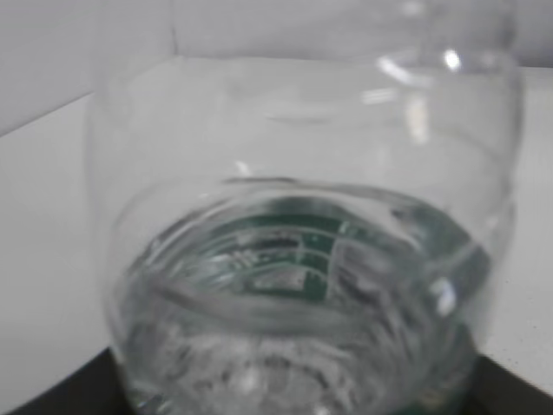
Distance from the spot at (542,323) to the spot at (545,118) in m? No need to be exact. Tell me briefly. -> I'd say 0.29 m.
Work out which of the spot at (542,323) and the spot at (62,200) is closer to the camera. Tell me briefly. -> I'd say the spot at (542,323).
Of the spot at (545,118) and the spot at (16,193), which sits deeper in the scene? Tell me briefly. -> Looks like the spot at (545,118).
Which lies at a shorter distance from the camera: the spot at (23,150) or the spot at (33,52)? Tell me briefly. -> The spot at (23,150) is nearer the lens.
Less than 0.3 m from the camera: is that where the spot at (65,68) is? True or false? -> False.
